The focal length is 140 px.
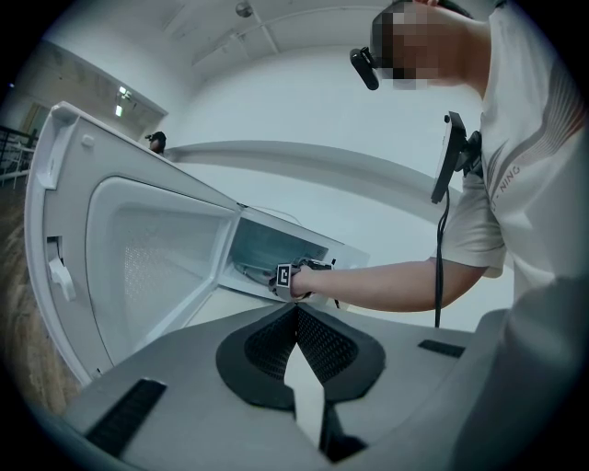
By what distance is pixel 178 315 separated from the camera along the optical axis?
16.5cm

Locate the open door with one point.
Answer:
(146,266)

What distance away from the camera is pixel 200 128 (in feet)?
3.658

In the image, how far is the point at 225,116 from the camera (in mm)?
990

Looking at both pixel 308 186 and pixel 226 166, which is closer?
pixel 308 186

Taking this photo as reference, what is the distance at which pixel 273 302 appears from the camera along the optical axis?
415 mm

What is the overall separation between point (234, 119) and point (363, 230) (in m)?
1.342

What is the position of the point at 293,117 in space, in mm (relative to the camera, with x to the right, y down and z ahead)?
(-15, -766, 739)

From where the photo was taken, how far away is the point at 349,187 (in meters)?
0.752

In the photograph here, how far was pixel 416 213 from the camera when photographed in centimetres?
62.0

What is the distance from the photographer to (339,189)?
77.0cm

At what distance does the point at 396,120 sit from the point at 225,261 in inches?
41.43

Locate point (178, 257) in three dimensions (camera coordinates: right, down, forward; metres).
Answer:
(-0.159, 0.029, 0.154)

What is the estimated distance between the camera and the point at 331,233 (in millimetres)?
761

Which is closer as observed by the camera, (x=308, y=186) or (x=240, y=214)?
(x=240, y=214)

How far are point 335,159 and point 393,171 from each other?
33.0 centimetres

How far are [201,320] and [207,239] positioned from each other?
6.73 inches

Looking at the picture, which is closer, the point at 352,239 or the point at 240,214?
the point at 240,214
